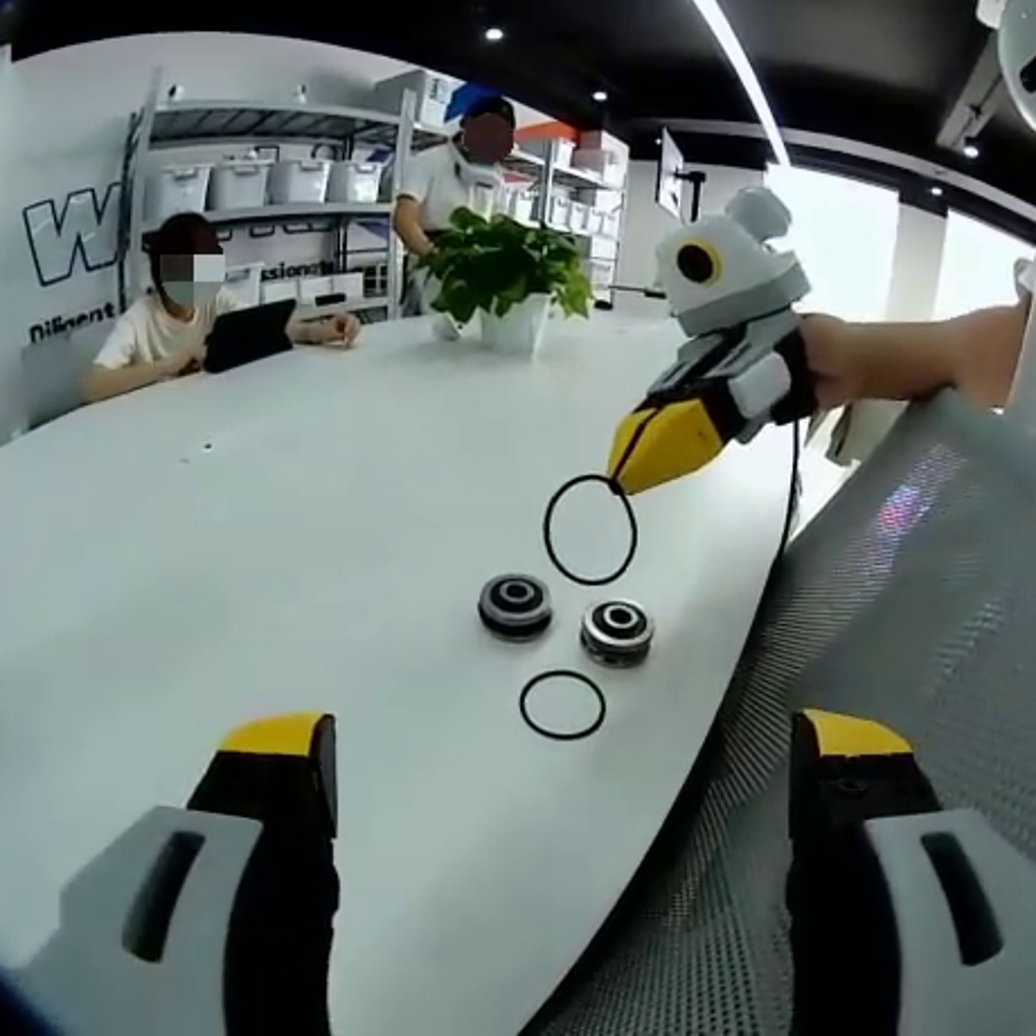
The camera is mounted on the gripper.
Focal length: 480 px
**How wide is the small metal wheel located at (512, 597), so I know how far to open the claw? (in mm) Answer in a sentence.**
The real-world width of the small metal wheel located at (512, 597) is close to 42 mm.

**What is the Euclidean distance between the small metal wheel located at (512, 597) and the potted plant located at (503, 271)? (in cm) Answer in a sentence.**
The distance separating the small metal wheel located at (512, 597) and the potted plant located at (503, 271) is roughly 75.5 cm.

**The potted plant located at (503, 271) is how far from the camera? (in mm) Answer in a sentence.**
From the viewpoint of this photo, the potted plant located at (503, 271) is 831 mm away.

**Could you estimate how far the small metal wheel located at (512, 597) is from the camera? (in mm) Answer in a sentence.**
The distance between the lens and the small metal wheel located at (512, 597) is 274 mm.

